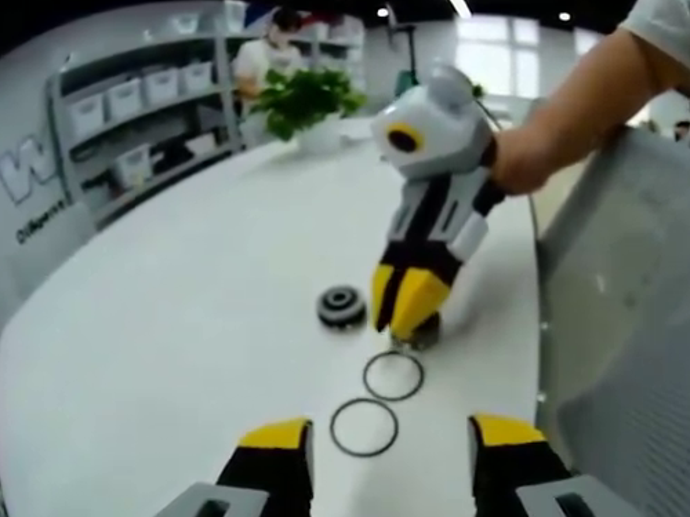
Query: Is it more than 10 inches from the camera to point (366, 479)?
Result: no
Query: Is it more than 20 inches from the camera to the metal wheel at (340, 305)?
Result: no
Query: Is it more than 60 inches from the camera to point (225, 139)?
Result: yes
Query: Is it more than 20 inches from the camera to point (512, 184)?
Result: no
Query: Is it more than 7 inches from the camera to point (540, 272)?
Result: yes
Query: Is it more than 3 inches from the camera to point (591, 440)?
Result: yes
